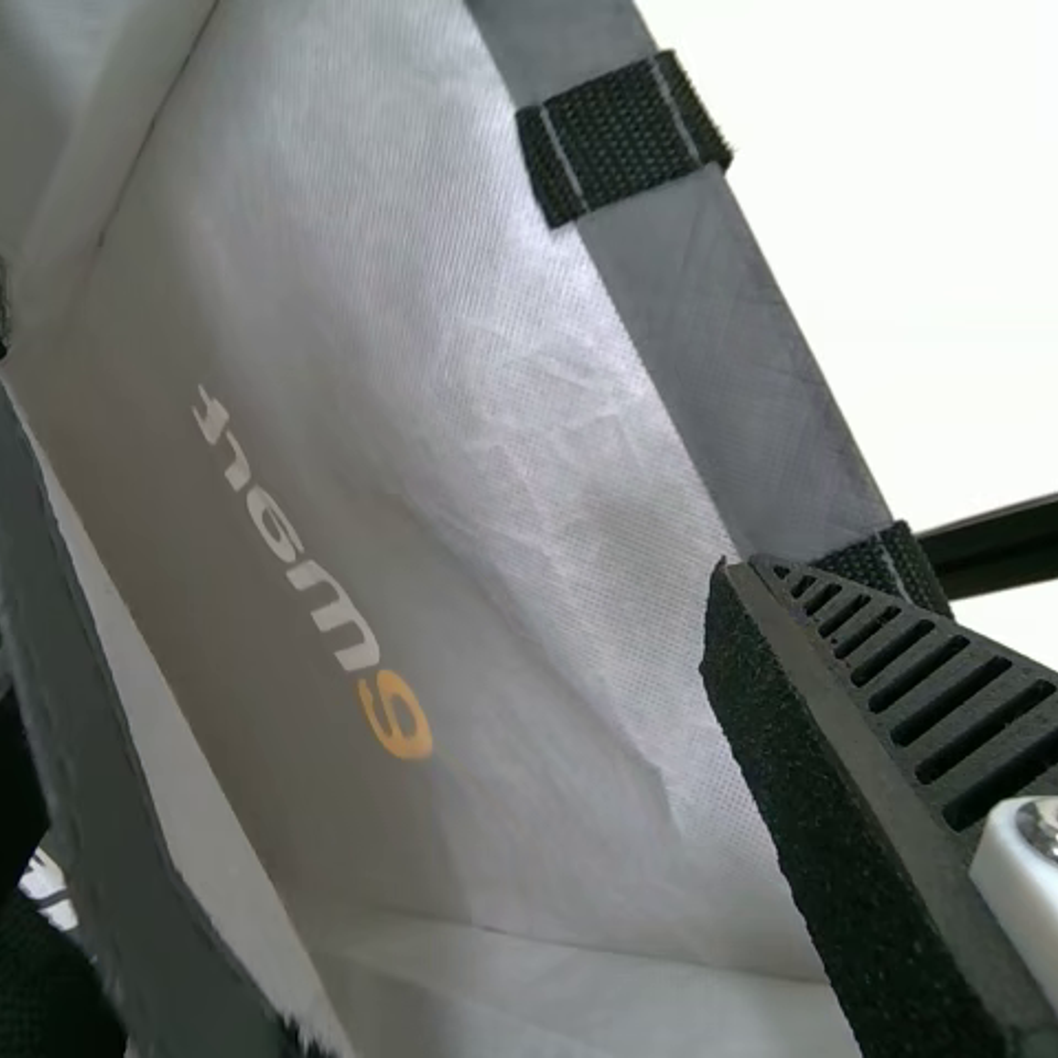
Query: Would you mind estimating how wide the black strip near (x=627, y=133) is?
Result: Looks like 23 millimetres.
Query: What is the maximum extent of the black strip near (x=627, y=133)?
Result: 35 millimetres.
